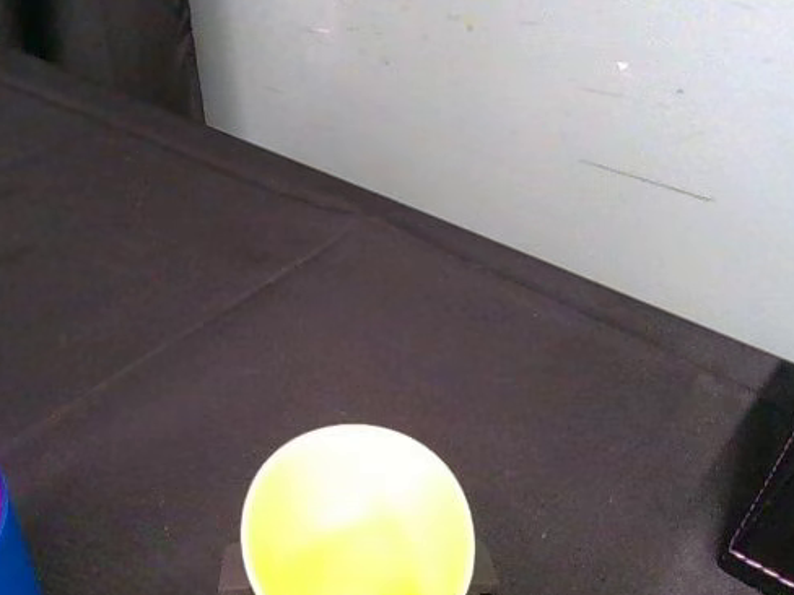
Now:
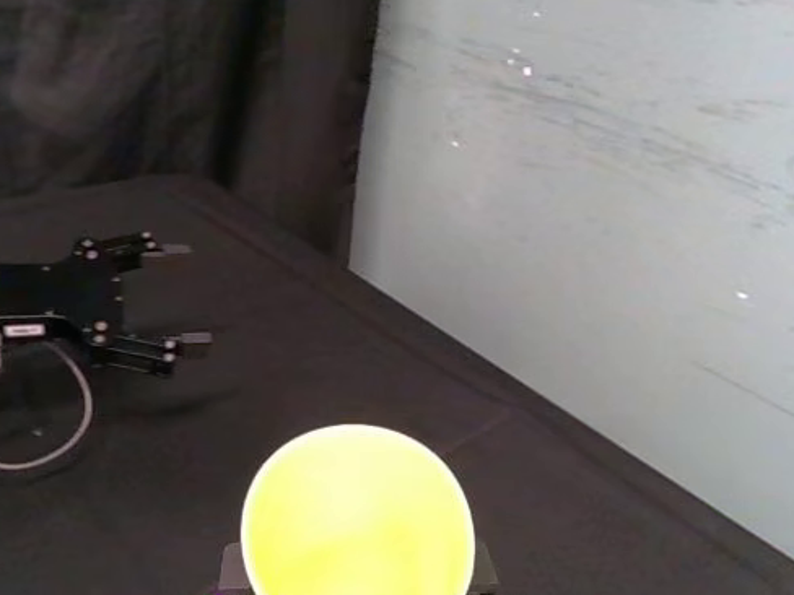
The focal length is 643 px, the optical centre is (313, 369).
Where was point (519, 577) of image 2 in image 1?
[362, 392]
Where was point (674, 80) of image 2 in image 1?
out of view
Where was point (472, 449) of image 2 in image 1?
[311, 267]
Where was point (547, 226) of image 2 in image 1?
[408, 39]
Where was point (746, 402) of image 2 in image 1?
[642, 193]
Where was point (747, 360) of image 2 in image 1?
[637, 142]
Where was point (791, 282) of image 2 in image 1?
[671, 34]
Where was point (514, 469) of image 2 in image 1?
[362, 279]
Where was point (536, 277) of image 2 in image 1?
[407, 104]
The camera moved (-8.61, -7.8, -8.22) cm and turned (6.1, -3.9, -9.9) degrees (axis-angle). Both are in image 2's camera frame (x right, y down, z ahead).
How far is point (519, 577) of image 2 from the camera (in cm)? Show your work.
Same point in image 1: (362, 392)
Lens distortion: small
With the camera's turn undone = (362, 392) rotated by (-6.1, 3.9, 9.9) degrees = (396, 473)
Disparity in x = 396 - 519 = -123 px
Pixels from centre = 396 - 313 = 83 px
Depth = (focal length * move right - pixels from centre * move ahead) / disparity = (643 * (-8.61) - 83 * (-8.22)) / (-123) = (-5536.23 - (-682.26)) / (-123) = -4853.97 / (-123) = 39.5 cm
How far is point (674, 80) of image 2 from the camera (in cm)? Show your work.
Same point in image 1: out of view, so can't triangulate
Depth by eye: about 62.5 cm
